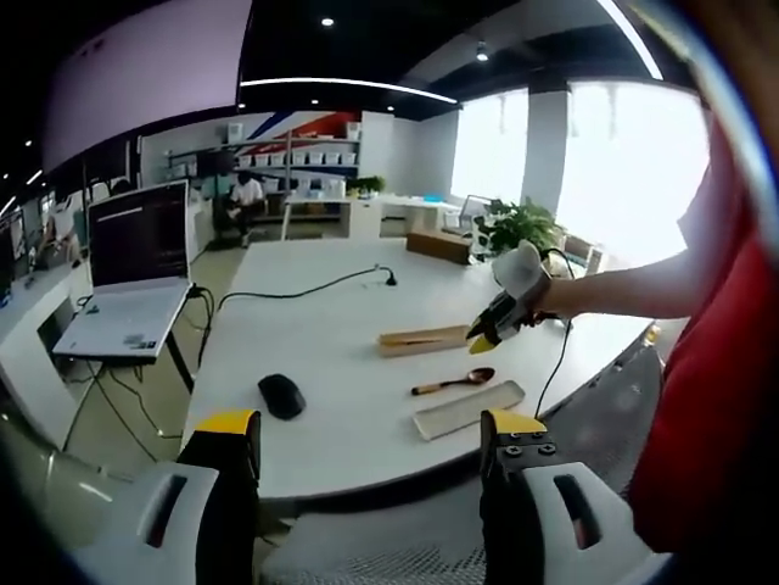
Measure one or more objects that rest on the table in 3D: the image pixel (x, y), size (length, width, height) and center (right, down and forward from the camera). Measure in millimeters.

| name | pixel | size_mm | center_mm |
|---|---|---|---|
| black computer mouse | [282, 397] | [86, 60, 32] | [-180, 176, 381] |

